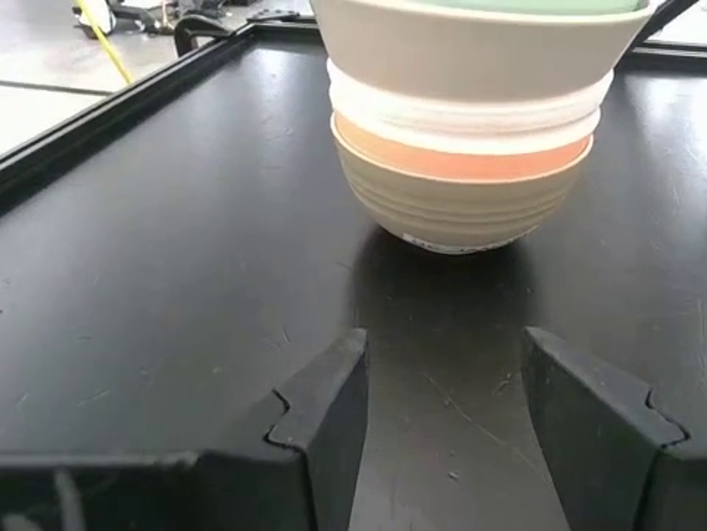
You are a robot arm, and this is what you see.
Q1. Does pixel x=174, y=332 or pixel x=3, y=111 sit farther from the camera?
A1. Pixel x=3, y=111

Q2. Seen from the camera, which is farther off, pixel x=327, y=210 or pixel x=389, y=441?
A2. Pixel x=327, y=210

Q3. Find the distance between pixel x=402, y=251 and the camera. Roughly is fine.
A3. 31 cm

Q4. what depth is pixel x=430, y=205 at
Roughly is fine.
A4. 24 cm

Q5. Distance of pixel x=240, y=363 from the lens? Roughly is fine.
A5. 24 cm

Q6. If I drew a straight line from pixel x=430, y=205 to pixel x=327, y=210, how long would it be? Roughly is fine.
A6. 13 cm

